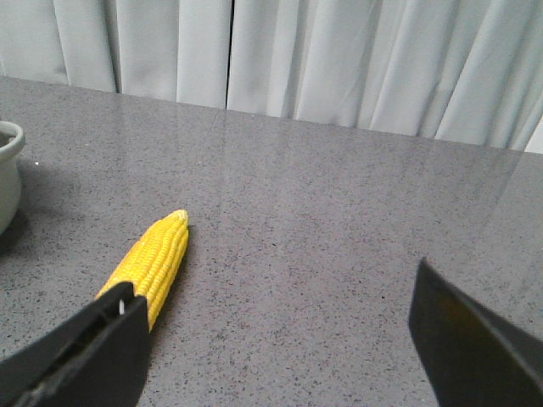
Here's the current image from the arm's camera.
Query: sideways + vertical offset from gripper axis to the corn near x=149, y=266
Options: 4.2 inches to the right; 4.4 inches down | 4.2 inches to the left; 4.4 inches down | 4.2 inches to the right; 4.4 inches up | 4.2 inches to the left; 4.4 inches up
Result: 4.2 inches to the left; 4.4 inches down
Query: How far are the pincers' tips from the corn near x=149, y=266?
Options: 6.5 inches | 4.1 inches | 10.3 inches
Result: 10.3 inches
